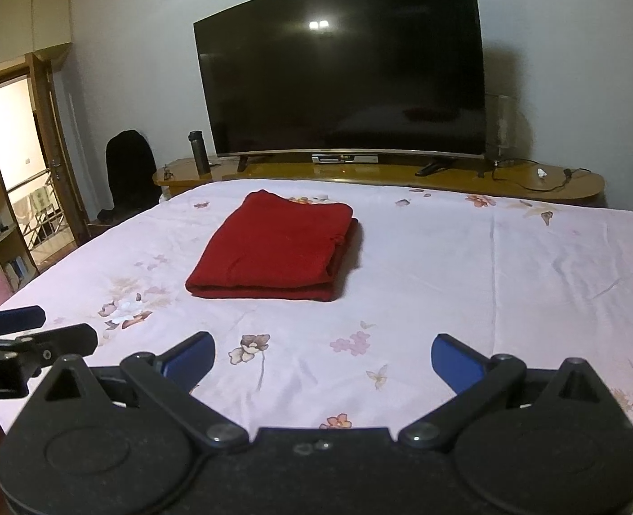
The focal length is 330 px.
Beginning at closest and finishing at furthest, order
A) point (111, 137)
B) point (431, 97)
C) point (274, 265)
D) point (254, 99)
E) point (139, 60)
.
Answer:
point (274, 265) < point (431, 97) < point (254, 99) < point (139, 60) < point (111, 137)

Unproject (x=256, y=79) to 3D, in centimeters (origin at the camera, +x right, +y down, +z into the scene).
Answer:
(-24.4, -70.6, 119.7)

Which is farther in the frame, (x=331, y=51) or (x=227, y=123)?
(x=227, y=123)

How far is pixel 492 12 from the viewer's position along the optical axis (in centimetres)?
89.0

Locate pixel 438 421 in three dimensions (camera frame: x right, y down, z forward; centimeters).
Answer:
(2.5, 3.4, 6.0)

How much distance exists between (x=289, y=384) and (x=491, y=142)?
1.13 meters

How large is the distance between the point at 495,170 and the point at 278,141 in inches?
33.28

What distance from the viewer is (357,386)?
334 millimetres

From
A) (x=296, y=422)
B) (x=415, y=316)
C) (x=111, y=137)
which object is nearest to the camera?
(x=296, y=422)

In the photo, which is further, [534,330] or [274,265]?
[274,265]

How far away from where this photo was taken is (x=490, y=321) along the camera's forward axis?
376 millimetres

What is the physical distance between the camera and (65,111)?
7.156 feet

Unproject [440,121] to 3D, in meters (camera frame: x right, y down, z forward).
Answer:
(0.409, -0.453, 1.001)

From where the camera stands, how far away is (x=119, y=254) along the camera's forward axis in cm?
69.2

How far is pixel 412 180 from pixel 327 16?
659mm

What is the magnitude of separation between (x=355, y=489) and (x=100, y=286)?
706 mm

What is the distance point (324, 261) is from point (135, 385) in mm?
405

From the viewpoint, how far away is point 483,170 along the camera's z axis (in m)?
1.04

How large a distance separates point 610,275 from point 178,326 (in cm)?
66.8

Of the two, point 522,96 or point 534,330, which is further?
point 522,96

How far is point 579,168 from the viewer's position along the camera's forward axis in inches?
39.78

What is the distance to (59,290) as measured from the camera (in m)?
0.59

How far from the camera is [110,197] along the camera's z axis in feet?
8.23
